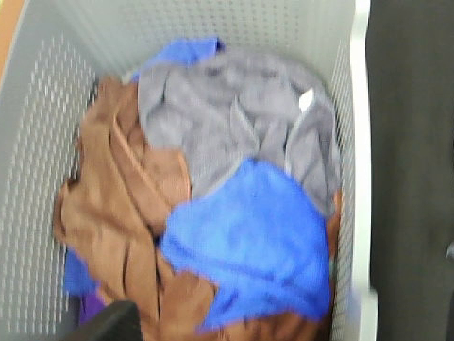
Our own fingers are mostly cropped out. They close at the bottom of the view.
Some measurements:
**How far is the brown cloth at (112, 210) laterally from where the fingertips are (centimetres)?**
left: 15.1 cm

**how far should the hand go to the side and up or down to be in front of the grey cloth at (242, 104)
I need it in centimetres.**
left: 4.1 cm, up: 0.5 cm

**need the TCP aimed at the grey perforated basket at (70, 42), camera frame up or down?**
up

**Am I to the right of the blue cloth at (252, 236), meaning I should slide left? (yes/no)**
yes

